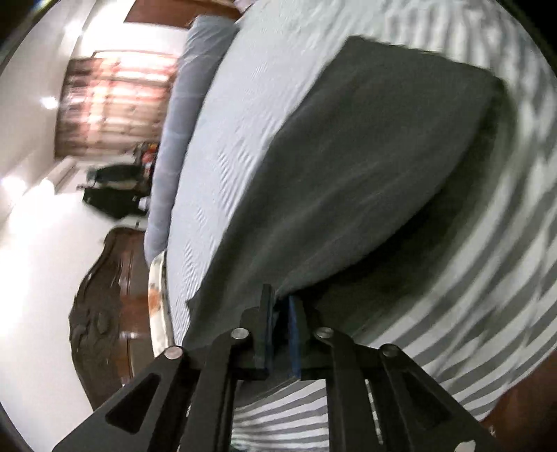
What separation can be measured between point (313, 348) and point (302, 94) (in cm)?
19.7

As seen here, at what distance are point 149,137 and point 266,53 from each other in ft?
11.50

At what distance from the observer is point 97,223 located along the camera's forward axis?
1.75m

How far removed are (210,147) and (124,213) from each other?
219.2 centimetres

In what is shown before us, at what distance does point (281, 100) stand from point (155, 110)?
3.51 m

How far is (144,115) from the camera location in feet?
8.21

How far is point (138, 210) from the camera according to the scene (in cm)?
209.5

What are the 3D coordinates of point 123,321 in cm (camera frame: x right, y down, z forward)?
(-108.2, 60.1, 114.1)

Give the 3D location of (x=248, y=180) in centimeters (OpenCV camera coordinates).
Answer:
(-3.2, -6.5, 24.0)

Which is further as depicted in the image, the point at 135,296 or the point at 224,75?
the point at 135,296

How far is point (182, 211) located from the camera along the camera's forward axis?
2.360 ft

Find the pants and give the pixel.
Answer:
[348,173]

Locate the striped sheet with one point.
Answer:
[470,296]

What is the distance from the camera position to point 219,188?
0.34 m

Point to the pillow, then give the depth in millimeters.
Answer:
[180, 121], 806 millimeters

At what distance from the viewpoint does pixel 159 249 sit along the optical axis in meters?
1.20

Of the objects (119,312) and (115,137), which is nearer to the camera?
(119,312)

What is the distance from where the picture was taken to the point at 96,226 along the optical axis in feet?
5.62

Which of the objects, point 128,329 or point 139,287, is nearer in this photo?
point 128,329

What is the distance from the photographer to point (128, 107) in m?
2.29
